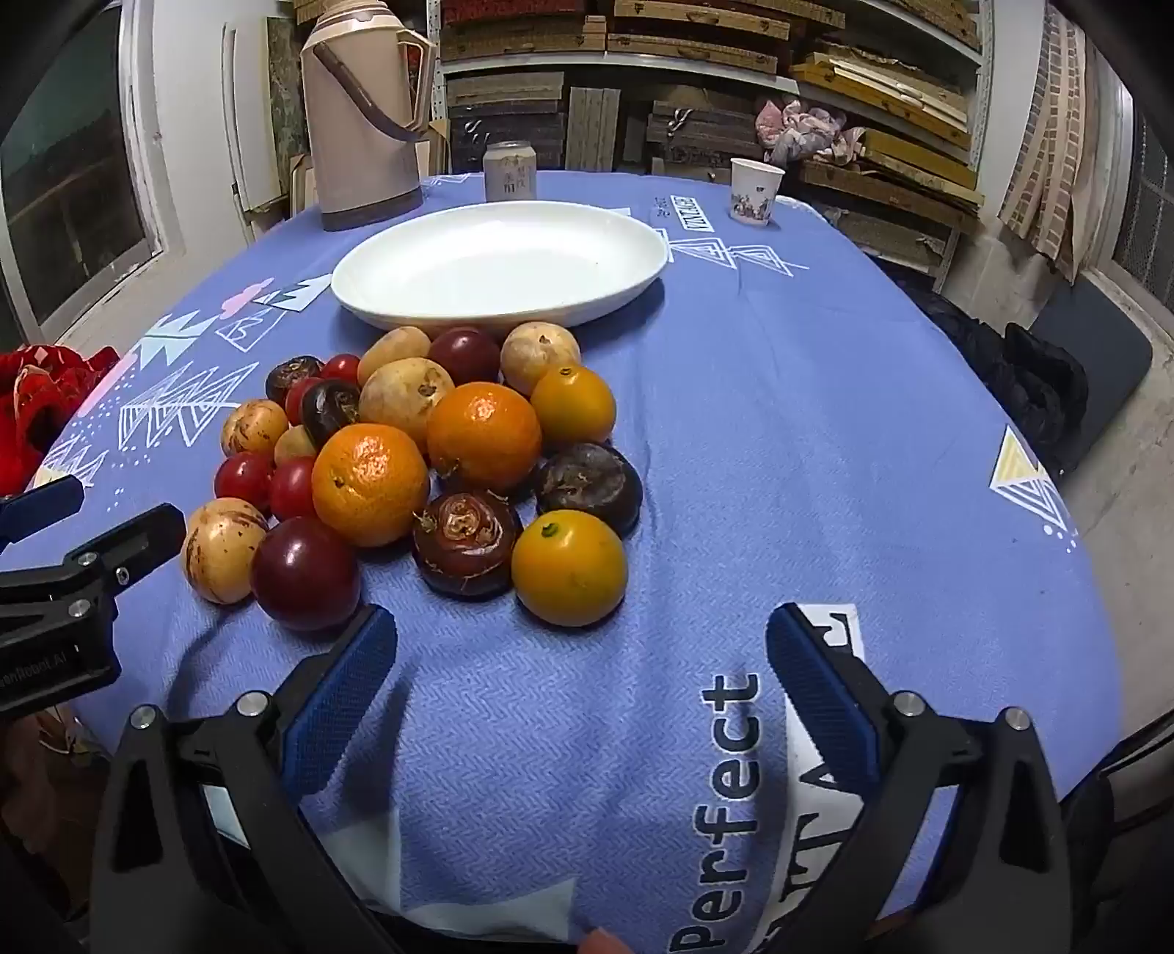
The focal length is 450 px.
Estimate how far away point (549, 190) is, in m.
0.559
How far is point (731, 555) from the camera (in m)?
0.168
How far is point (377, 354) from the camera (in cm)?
20.4
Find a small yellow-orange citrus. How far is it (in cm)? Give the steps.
Position in the image: (569, 569)
Endpoints: (569, 510), (569, 627)
Size in pixels = 627 - 510 = 117 px
Actual size: about 3.7 cm
Distance = focal length * actual size / size in pixels = 450 * 3.7 / 117 = 14.2 cm
